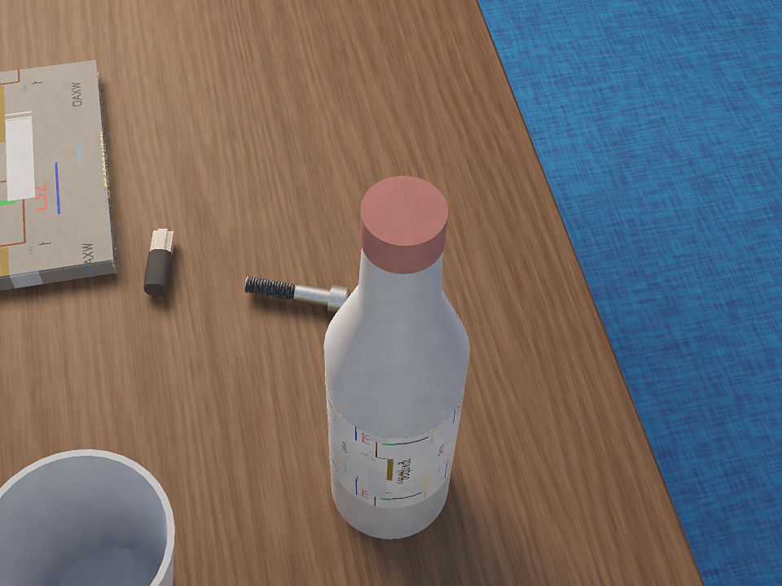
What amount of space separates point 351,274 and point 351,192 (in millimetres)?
60

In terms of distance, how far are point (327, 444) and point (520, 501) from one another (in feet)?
0.342

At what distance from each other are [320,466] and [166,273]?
14.4 cm

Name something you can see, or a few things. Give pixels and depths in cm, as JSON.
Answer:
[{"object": "plug", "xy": [159, 263], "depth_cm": 63.6}, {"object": "bolt", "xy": [299, 292], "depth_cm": 62.9}]

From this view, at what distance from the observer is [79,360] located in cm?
61.6

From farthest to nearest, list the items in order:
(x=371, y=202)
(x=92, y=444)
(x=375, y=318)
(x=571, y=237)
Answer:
(x=571, y=237) > (x=92, y=444) > (x=375, y=318) > (x=371, y=202)

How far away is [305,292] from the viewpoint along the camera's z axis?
0.629m

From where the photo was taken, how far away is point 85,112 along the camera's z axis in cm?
69.7

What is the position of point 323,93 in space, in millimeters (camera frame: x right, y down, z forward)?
(-43, -128, 727)

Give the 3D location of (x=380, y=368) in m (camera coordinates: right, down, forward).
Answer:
(-0.004, 0.029, 0.436)

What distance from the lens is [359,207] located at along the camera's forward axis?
2.223ft

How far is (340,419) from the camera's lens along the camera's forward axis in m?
0.478

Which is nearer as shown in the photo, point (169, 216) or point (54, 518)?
point (54, 518)

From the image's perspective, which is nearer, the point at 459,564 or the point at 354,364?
the point at 354,364

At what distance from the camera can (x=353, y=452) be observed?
19.43 inches

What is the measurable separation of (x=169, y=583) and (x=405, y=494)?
11.2 cm

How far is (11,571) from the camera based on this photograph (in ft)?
1.638

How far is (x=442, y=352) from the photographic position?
440mm
